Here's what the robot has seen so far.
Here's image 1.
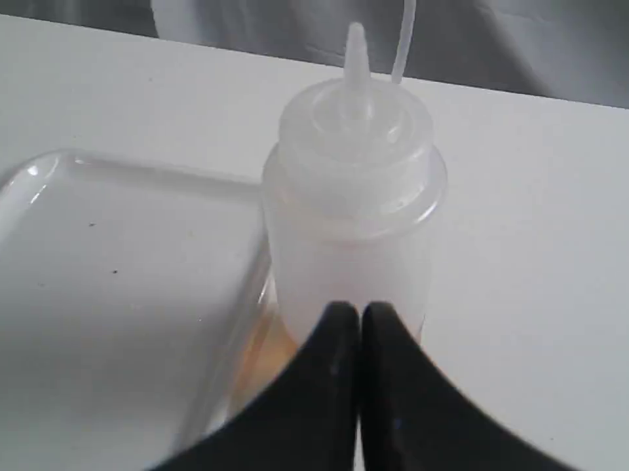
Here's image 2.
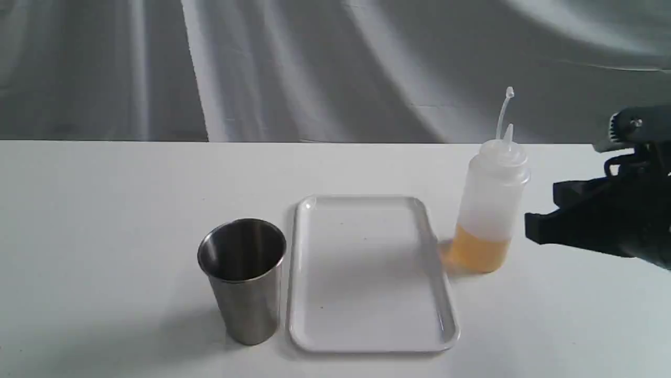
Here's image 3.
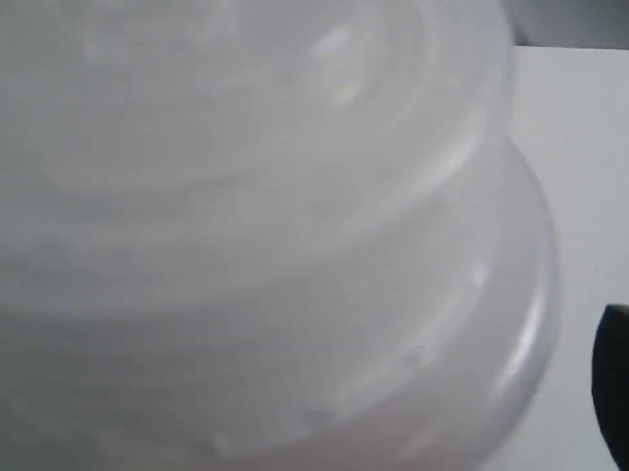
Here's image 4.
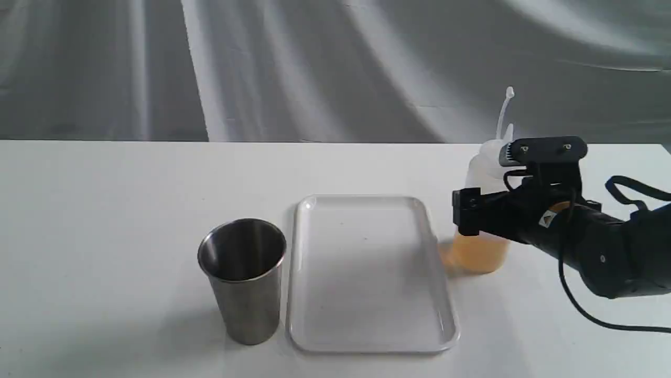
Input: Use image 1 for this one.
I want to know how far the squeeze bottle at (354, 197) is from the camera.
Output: 18.7 centimetres.
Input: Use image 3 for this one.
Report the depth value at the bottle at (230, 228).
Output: 25.4 centimetres.
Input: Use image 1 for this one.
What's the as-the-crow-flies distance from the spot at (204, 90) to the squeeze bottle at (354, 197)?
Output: 33.7 centimetres.
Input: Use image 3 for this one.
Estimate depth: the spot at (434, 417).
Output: 19.8 centimetres.
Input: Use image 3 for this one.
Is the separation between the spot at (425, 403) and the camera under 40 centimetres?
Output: Yes.
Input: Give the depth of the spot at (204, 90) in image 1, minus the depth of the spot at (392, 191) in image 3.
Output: 22.5 centimetres.
